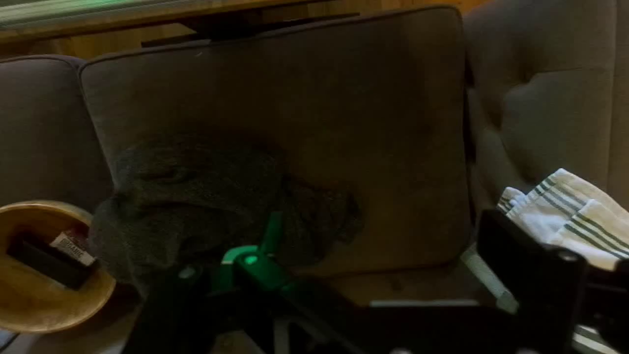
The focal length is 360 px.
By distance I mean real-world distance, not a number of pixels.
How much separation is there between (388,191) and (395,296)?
0.233 metres

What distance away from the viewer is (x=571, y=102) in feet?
1.689

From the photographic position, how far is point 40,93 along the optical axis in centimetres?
75.4

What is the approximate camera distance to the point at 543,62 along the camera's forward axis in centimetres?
54.0

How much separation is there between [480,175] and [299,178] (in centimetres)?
38.7

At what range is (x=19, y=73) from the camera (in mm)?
745

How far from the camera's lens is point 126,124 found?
2.485ft

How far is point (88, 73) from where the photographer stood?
74.6cm

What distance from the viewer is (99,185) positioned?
0.811 metres

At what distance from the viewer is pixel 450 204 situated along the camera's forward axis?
2.635 ft

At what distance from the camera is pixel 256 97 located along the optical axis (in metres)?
0.742

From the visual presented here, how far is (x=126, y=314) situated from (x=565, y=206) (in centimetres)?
89.1

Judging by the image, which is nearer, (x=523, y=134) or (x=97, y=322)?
(x=523, y=134)

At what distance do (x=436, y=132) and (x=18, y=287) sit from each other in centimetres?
95.4

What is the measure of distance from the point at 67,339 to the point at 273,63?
75.6cm

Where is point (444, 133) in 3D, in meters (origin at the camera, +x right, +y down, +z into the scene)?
(0.272, -0.096, 0.763)

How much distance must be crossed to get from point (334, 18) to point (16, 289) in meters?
0.884

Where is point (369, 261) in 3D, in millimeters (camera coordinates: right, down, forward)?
(123, 191, 834)

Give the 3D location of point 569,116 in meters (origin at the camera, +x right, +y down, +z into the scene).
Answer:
(0.366, -0.091, 0.522)
